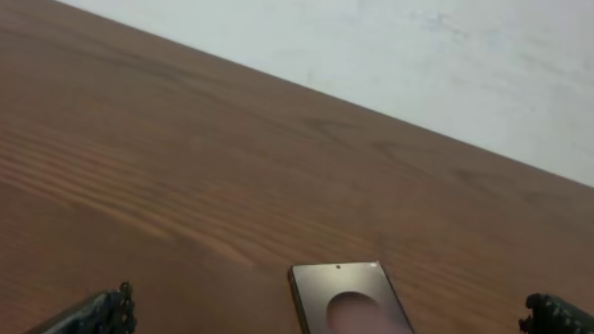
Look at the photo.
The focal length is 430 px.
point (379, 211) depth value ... 41.7 cm
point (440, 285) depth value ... 35.2 cm
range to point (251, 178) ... 40.6 cm
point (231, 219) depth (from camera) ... 35.4 cm
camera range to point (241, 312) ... 28.5 cm
